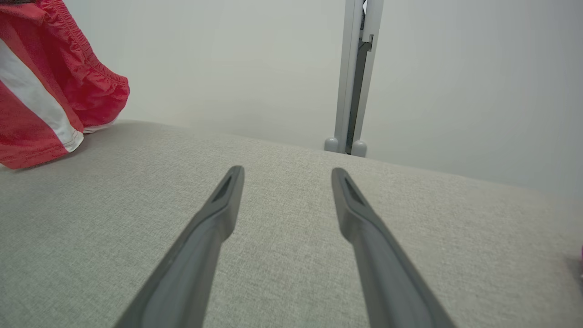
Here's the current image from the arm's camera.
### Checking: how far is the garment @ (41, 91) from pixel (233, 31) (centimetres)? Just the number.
41.9

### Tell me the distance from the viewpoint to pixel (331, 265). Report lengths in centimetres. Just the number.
17.6

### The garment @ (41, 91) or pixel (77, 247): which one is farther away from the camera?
garment @ (41, 91)

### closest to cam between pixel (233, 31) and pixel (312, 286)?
pixel (312, 286)

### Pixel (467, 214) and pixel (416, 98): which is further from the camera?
pixel (416, 98)

